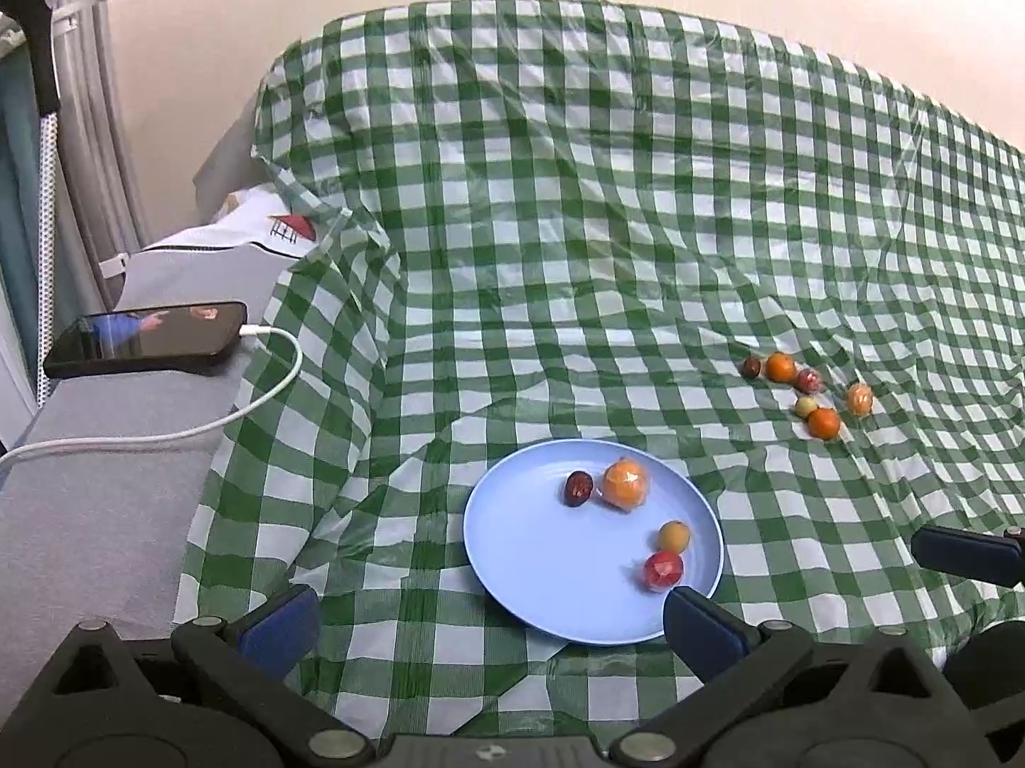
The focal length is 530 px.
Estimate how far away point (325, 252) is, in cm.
45.2
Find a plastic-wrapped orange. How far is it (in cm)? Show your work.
Position in the image: (623, 486)
Edge pixels: (615, 506), (637, 462)
Apparent size = √((637 − 615)² + (506 − 462)²) = 49 px
True size ≈ 4.0 cm
Depth = focal length × true size / apparent size = 530 × 4.0 / 49 = 43.3 cm
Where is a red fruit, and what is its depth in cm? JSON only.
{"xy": [662, 570], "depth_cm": 35.6}
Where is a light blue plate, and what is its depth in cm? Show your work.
Position in the image: (560, 566)
Edge pixels: (469, 498), (716, 585)
Apparent size = √((716 − 469)² + (585 − 498)²) = 262 px
True size ≈ 19.7 cm
Depth = focal length × true size / apparent size = 530 × 19.7 / 262 = 39.9 cm
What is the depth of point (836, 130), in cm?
57.7
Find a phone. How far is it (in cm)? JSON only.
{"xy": [192, 339], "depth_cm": 31.5}
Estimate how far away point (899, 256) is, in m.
0.64
